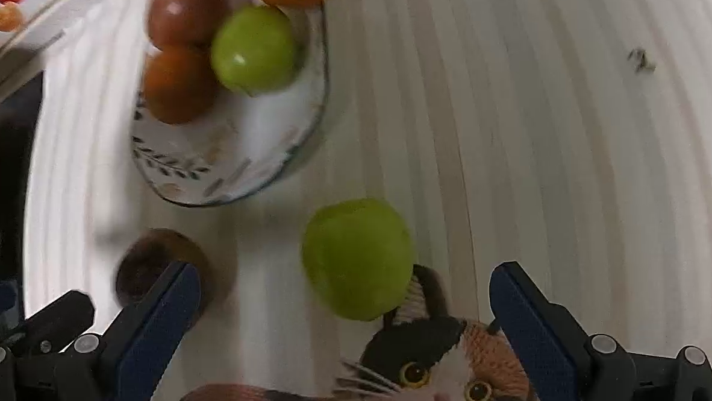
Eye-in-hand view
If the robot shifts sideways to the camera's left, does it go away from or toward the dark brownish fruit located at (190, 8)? Toward.
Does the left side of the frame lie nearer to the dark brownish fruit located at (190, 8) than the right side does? Yes.
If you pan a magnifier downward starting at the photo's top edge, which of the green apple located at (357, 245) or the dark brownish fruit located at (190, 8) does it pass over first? The dark brownish fruit.
